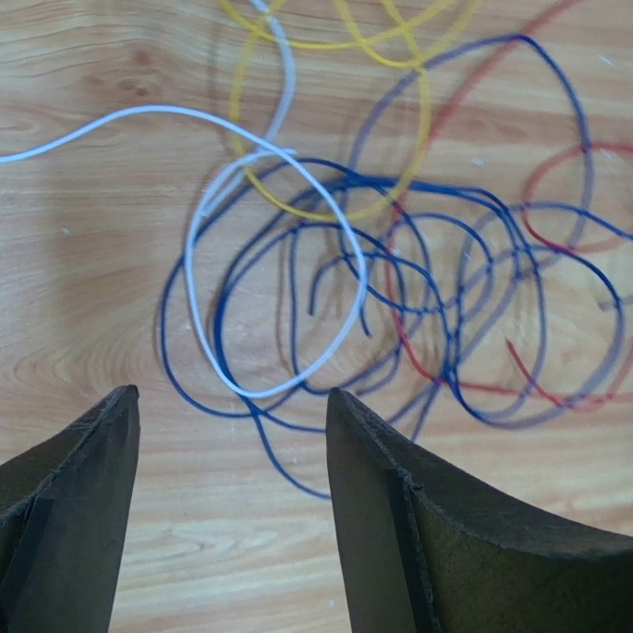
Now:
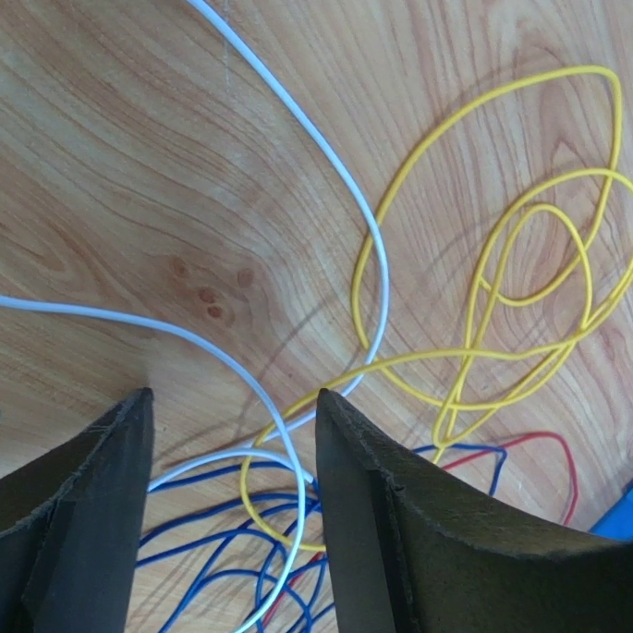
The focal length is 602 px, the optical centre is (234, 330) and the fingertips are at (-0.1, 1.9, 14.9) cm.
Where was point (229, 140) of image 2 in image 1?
out of view
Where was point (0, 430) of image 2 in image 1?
[75, 239]
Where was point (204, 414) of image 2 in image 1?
[196, 162]
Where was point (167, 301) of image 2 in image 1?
[105, 105]
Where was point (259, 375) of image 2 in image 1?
[214, 112]
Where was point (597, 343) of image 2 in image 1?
out of view
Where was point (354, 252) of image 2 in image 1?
out of view
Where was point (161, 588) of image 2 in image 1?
[281, 306]
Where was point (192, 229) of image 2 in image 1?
[82, 53]
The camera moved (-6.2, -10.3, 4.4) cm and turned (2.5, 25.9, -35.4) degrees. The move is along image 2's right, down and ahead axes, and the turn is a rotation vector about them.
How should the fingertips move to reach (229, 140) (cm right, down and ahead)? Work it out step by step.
Same point in image 1: out of view, so can't triangulate
Estimated depth ≈ 13.1 cm
Right of the camera = (x - centre x) · depth / focal length = (229 - 234) · 13.1 / 602 = -0.1 cm
Down from the camera = (y - centre y) · depth / focal length = (140 - 330) · 13.1 / 602 = -4.1 cm
Offset = (right, down, depth) - fingertips = (-0.1, -4.1, 13.1) - (-0.1, 1.9, 14.9) = (0.0, -6.0, -1.8) cm
Would the fingertips close on that exact spot? no
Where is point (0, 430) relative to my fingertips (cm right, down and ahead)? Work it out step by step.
Same point in image 1: (75, 239)
Lens distortion: small
Corrected for the turn = (75, 239) rotated by (-2.5, -25.9, 35.4) degrees = (-153, 62)
Parallax in y = 62 - 430 = -368 px
Pixels from centre = 62 - 330 = -268 px
Depth = (focal length · move down - pixels from centre · move ahead) / parallax = (602 · (-10.3) - (-268) · 4.4) / (-368) = (-6200.6 - (-1179.2)) / (-368) = -5021.4 / (-368) = 13.6 cm
Right of the camera = (x - centre x) · depth / focal length = (0 - 234) · 13.6 / 602 = -5.3 cm
Down from the camera = (y - centre y) · depth / focal length = (430 - 330) · 13.6 / 602 = 2.3 cm
Offset = (right, down, depth) - fingertips = (-5.3, 2.3, 13.6) - (-0.1, 1.9, 14.9) = (-5.2, 0.4, -1.3) cm
Would the fingertips close on that exact spot? no
